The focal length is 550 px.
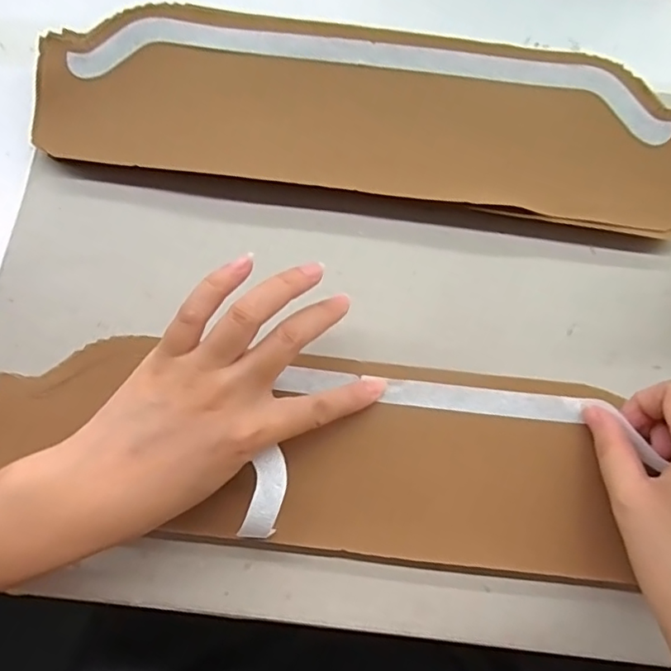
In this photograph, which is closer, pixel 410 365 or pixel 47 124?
pixel 410 365

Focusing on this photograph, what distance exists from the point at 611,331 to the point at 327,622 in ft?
0.791

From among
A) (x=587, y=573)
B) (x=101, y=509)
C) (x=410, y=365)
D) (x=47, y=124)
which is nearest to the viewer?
(x=101, y=509)

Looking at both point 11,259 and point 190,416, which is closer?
point 190,416

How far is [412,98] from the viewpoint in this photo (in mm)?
364

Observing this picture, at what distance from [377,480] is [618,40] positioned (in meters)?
0.354

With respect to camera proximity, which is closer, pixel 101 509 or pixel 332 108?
pixel 101 509

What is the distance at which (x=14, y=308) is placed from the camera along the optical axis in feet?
1.158

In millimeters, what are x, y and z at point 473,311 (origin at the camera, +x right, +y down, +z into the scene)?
(89, -16, 350)

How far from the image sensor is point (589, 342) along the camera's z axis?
1.105ft

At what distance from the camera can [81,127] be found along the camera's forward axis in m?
0.372

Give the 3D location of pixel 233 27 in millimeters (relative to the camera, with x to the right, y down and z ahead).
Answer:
(-67, -204, 375)

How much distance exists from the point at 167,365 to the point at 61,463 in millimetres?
64

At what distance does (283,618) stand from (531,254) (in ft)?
0.866

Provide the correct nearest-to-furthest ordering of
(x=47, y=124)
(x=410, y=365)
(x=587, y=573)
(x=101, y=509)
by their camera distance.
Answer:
(x=101, y=509)
(x=587, y=573)
(x=410, y=365)
(x=47, y=124)

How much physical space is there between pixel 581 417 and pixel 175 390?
22.5 cm

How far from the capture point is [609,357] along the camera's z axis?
0.334m

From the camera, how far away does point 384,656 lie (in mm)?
413

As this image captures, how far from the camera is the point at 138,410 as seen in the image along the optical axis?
0.882 feet

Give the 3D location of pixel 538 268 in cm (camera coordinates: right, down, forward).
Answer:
(13.0, -4.3, 35.0)

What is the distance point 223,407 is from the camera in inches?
10.68

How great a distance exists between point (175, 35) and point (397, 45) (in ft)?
0.475

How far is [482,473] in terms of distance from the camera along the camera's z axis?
313 mm
